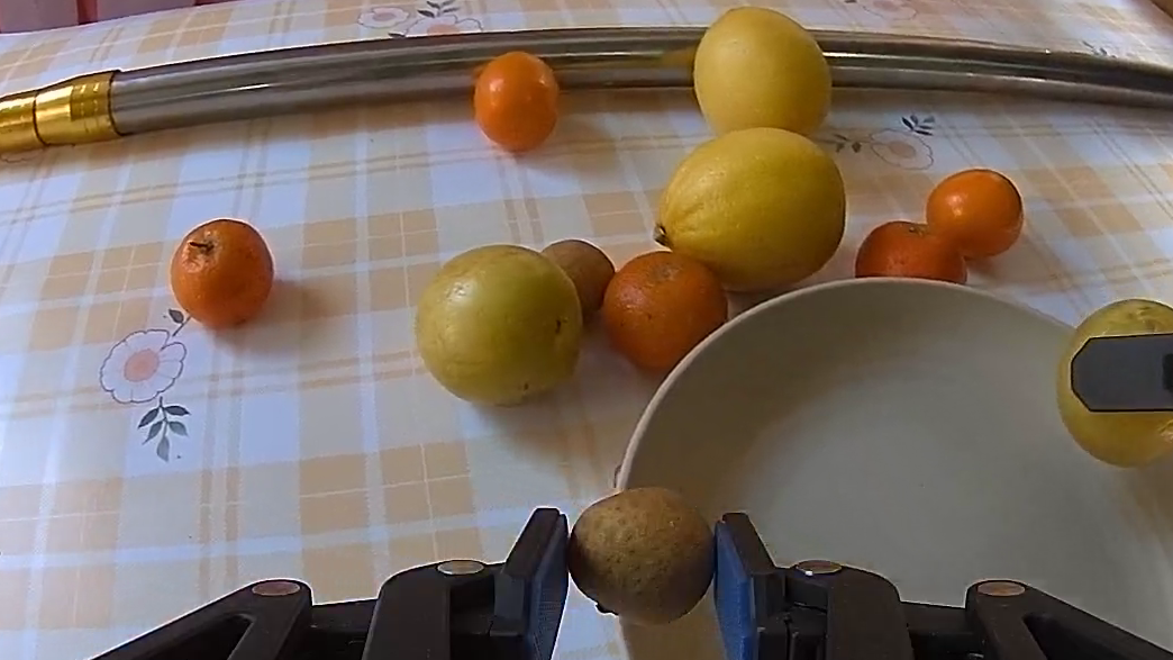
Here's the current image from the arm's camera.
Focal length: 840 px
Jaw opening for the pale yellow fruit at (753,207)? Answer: Maybe 2.2 in.
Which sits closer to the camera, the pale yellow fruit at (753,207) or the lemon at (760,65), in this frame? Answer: The pale yellow fruit is nearer the lens.
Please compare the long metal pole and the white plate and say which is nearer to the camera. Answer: That's the white plate.
